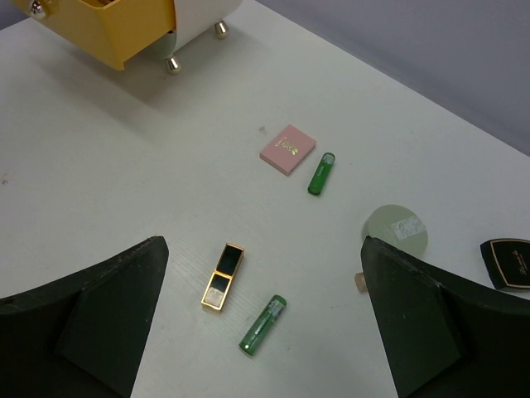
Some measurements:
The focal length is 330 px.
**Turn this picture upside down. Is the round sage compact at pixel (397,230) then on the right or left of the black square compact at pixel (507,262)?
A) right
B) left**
A

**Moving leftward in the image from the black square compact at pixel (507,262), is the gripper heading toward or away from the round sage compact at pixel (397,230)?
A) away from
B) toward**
B

